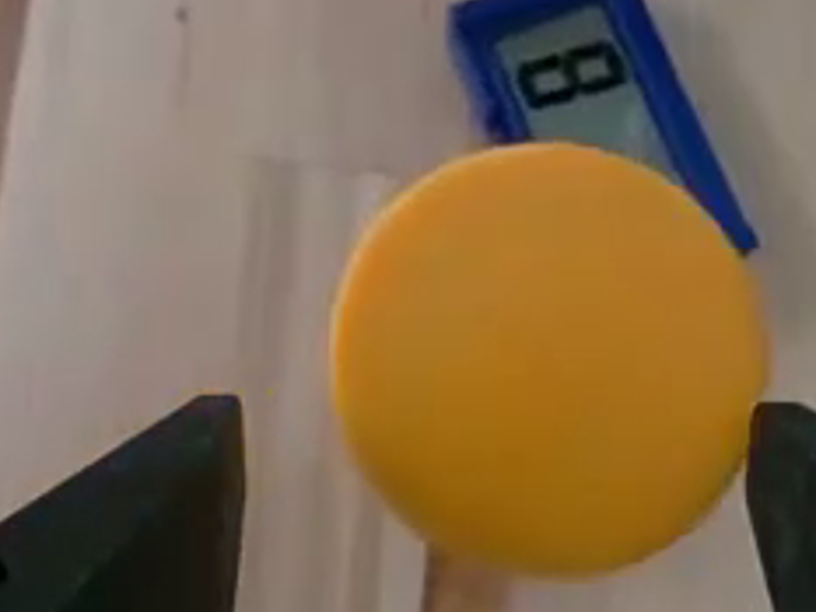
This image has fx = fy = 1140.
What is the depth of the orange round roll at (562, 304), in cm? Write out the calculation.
Real span ≈ 4.2 cm
Edges: (486, 558), (607, 156)
Span in pixels = √((607 − 486)² + (558 − 156)²) = 420 px
Distance = focal length × real span / span in pixels = 1140 × 4.2 / 420 = 11.4 cm
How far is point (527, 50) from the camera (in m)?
0.210
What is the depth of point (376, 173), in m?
0.218
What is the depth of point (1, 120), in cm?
22.0
